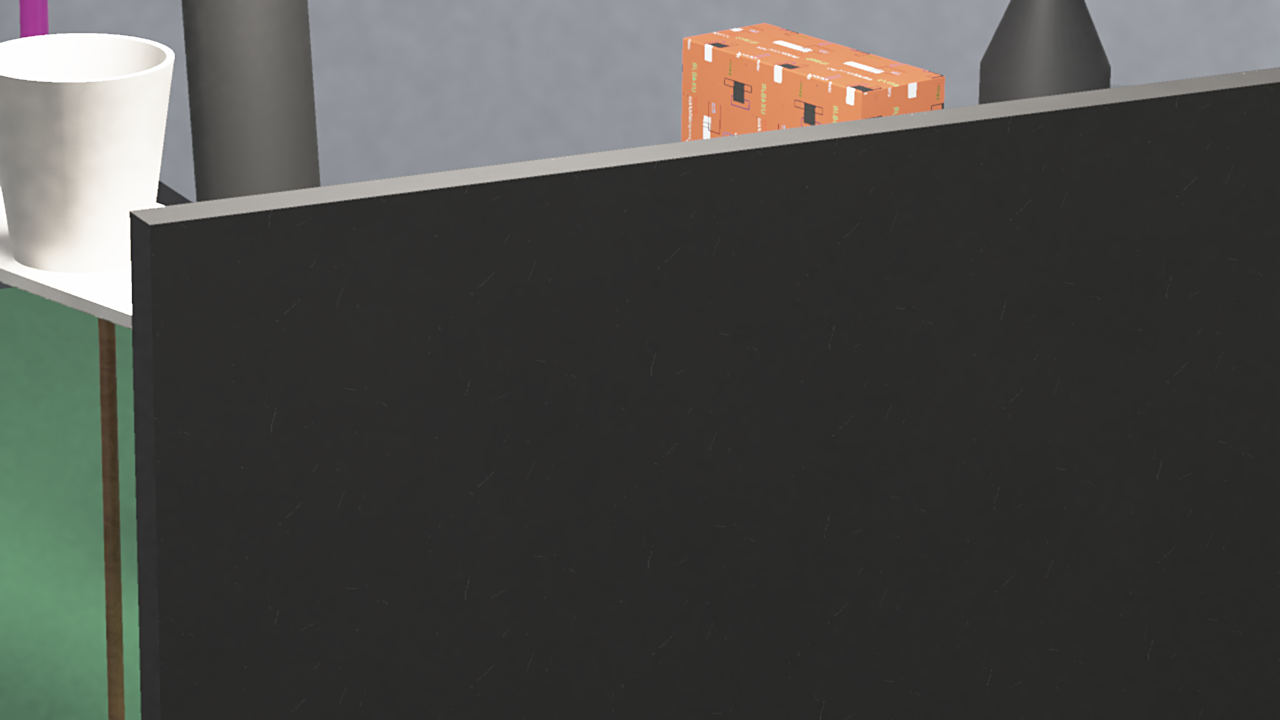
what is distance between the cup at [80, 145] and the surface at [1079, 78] My estimate is 2.7 feet.
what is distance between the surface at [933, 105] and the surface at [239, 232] My estimate is 3.1 feet.
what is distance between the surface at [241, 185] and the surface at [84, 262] My estimate is 0.9 feet.
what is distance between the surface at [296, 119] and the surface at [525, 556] My estimate is 1.8 feet.
